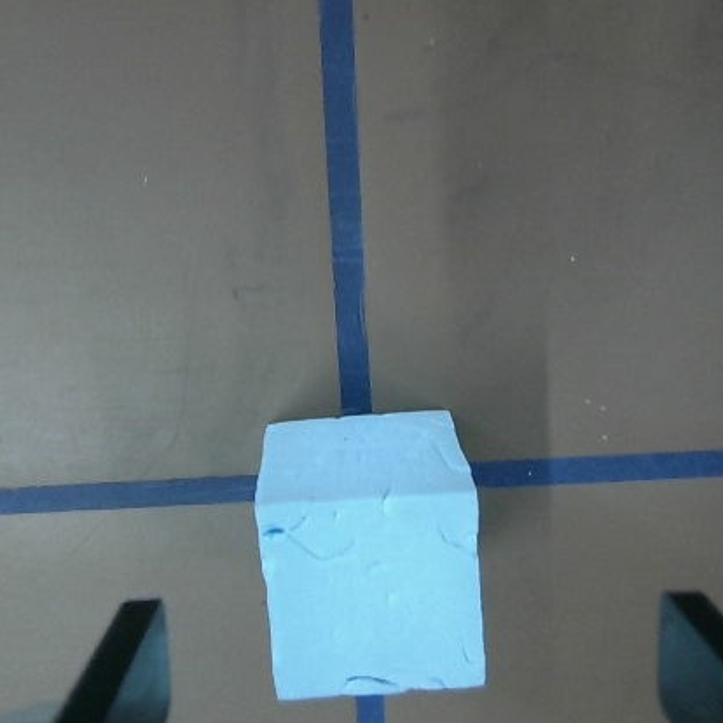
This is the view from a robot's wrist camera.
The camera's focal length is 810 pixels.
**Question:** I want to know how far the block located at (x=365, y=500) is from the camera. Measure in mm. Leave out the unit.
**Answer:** 214

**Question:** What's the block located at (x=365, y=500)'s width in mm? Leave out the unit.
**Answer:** 57

